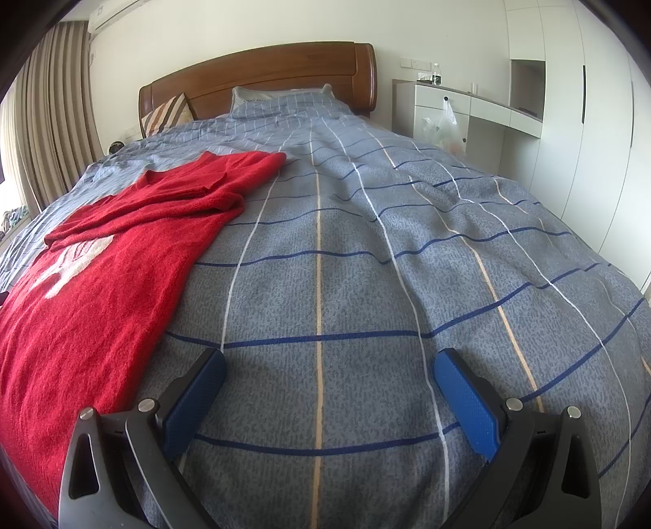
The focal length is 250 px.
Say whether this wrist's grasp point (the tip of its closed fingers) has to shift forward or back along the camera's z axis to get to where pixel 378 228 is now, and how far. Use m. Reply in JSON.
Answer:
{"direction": "forward", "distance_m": 0.034}

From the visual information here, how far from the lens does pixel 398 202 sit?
0.182 m

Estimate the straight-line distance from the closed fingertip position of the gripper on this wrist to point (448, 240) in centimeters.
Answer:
9.3

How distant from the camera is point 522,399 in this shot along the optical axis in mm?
64

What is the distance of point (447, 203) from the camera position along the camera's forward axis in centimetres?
18.7

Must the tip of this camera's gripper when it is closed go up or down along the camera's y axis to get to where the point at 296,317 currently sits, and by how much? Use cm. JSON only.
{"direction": "up", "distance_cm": 2.0}

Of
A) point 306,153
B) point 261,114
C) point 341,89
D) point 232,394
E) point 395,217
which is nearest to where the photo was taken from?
point 232,394

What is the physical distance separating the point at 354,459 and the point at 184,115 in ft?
6.551

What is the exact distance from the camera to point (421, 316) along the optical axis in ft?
0.348

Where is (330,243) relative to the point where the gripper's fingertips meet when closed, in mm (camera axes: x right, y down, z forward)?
(0, -57, 15)

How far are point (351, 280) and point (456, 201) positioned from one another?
0.135 meters

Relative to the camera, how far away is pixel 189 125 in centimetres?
103.6

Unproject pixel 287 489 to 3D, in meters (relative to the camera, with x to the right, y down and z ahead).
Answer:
(-0.012, 0.062, 0.054)

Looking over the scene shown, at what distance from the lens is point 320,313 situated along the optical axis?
10.7cm

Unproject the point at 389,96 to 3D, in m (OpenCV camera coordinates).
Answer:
(0.457, -1.375, 1.477)

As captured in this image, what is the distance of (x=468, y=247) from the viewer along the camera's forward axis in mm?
129

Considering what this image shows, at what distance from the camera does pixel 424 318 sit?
10.5cm

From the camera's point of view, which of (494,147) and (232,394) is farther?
(494,147)

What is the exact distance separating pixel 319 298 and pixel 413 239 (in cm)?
7.4

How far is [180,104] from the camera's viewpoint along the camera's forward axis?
3.986 ft

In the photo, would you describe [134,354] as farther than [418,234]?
No

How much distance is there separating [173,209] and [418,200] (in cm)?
20.3

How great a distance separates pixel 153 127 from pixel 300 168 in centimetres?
180.8

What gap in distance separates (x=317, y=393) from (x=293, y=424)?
1.4cm

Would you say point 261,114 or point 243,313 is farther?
point 261,114

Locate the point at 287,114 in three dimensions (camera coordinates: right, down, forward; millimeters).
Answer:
(-204, -821, 1037)

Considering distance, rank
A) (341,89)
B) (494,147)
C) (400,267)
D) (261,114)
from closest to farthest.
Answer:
(400,267) → (261,114) → (341,89) → (494,147)
